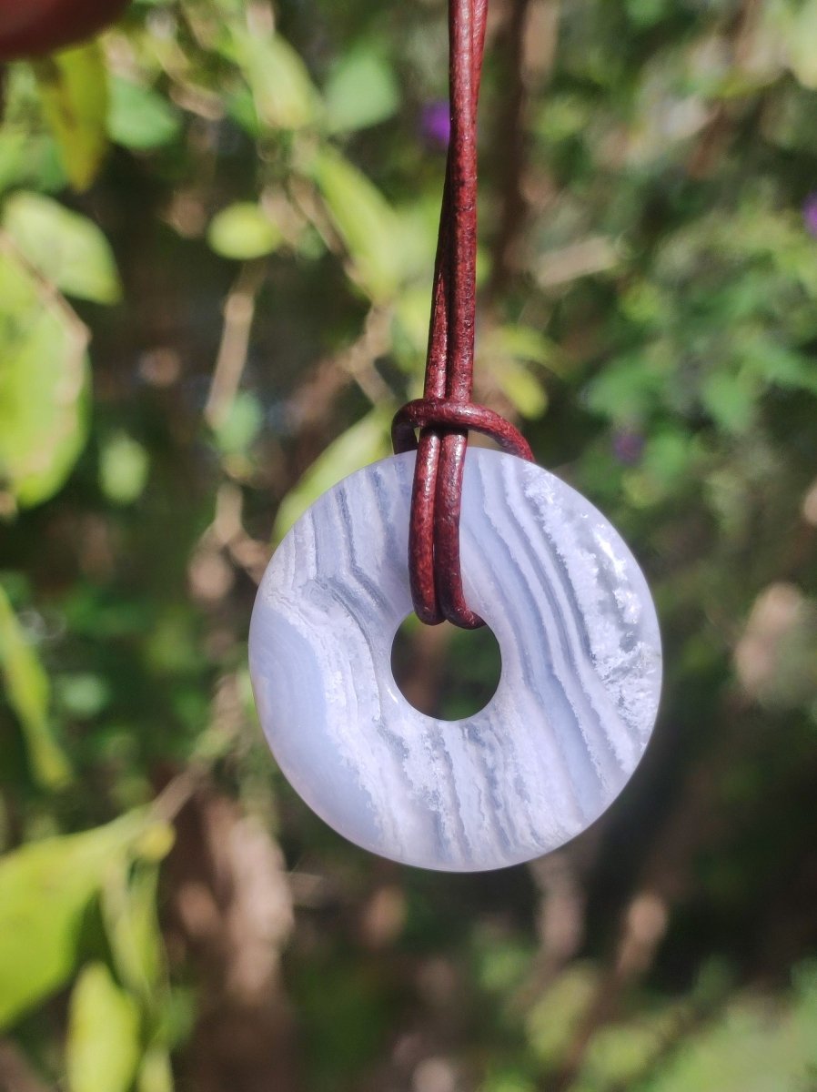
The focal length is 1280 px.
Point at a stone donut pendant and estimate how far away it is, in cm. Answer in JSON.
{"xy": [538, 693], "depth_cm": 9.7}
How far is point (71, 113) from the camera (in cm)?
12.3
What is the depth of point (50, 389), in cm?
12.7
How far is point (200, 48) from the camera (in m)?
0.142
